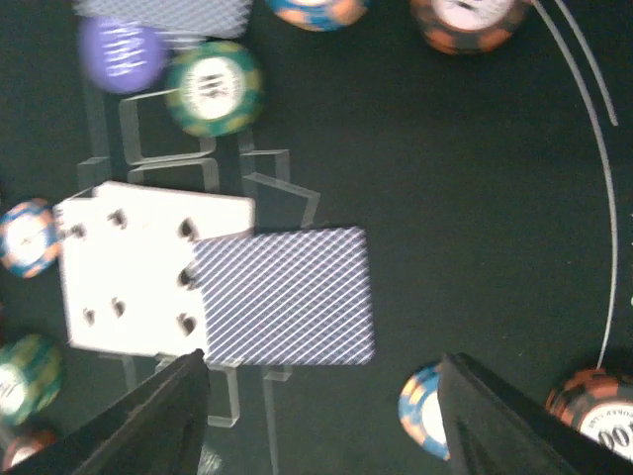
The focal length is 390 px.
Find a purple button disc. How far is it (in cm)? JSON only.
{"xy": [124, 54], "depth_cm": 19.1}
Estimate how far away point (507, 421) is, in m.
0.063
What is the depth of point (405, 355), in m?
0.175
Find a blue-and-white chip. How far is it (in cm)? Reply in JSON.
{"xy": [418, 405], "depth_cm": 17.0}
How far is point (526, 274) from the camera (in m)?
0.156
